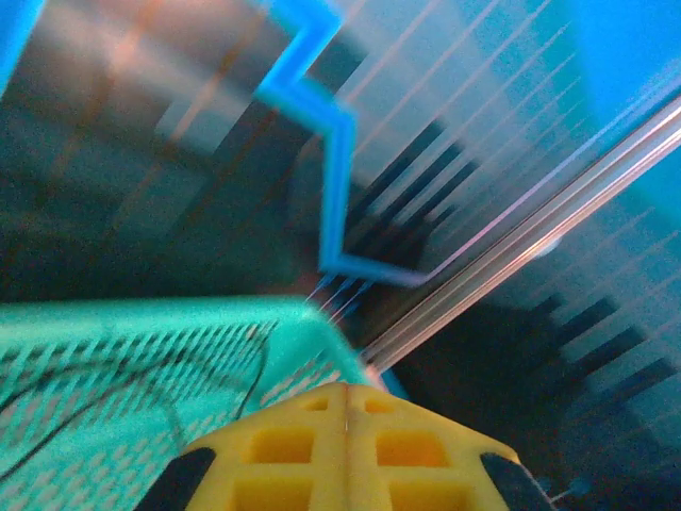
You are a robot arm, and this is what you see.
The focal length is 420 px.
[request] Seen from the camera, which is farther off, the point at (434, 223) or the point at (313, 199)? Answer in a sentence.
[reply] In terms of distance to the camera, between the point at (434, 223) and the point at (313, 199) the larger belongs to the point at (434, 223).
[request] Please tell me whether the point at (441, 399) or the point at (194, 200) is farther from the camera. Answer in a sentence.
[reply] Comparing the point at (194, 200) and the point at (441, 399), the more distant object is the point at (441, 399).
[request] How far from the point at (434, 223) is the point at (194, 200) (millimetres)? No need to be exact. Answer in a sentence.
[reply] A straight line from the point at (194, 200) to the point at (434, 223) would be 258 mm long.
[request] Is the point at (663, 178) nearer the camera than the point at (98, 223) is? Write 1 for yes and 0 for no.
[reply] 0
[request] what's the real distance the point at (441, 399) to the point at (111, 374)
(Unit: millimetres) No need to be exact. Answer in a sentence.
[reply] The actual distance between the point at (441, 399) and the point at (111, 374) is close to 474 mm.
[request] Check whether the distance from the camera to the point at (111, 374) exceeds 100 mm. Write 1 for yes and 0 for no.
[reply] 1
